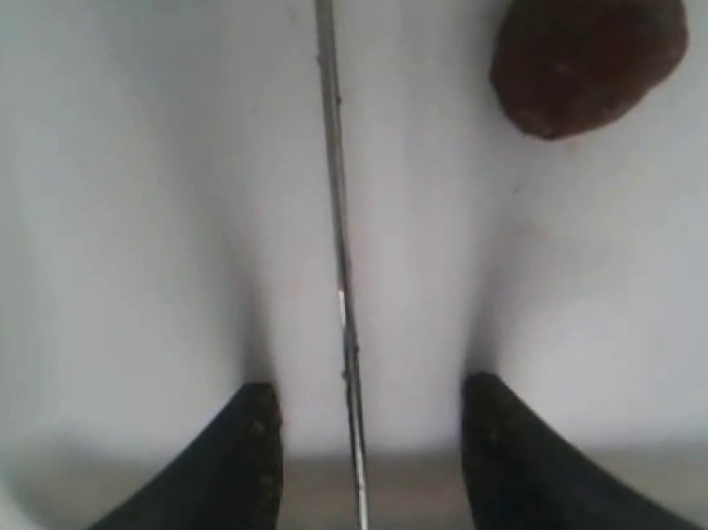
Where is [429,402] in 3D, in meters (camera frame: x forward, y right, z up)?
(0.128, 0.015, -0.028)

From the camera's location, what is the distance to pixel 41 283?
0.121 meters

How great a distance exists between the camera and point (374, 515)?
136 millimetres

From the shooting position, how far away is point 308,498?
135 mm

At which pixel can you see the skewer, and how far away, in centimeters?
[343,279], 11.8 centimeters

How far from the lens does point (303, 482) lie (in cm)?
13.4

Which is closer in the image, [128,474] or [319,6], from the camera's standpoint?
[319,6]

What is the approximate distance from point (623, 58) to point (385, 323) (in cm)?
6.2

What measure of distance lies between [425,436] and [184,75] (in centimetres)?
8.4

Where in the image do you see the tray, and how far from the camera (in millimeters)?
[111,164], 114 millimeters

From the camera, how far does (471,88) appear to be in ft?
0.358

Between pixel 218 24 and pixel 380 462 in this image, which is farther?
pixel 380 462

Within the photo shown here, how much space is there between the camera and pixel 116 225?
11.7 centimetres

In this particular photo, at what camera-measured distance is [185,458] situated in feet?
0.296

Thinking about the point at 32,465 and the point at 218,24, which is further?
the point at 32,465

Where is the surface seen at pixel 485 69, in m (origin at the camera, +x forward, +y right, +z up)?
(0.108, 0.023, 0.034)

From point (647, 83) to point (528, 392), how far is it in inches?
2.52

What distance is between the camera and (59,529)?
136 mm

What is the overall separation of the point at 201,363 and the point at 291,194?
0.129 feet
